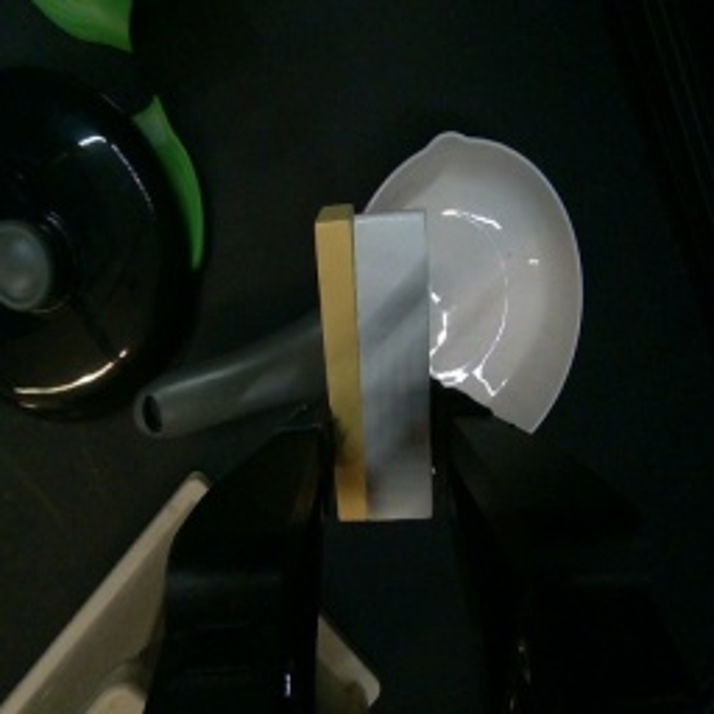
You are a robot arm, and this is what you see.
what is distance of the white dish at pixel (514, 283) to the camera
27.0 centimeters
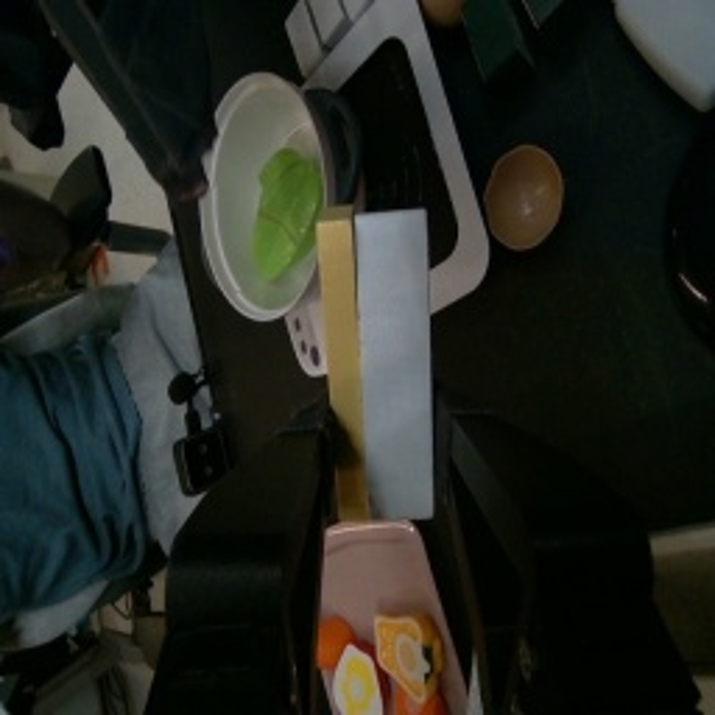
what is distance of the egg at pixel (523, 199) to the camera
25.6 centimeters
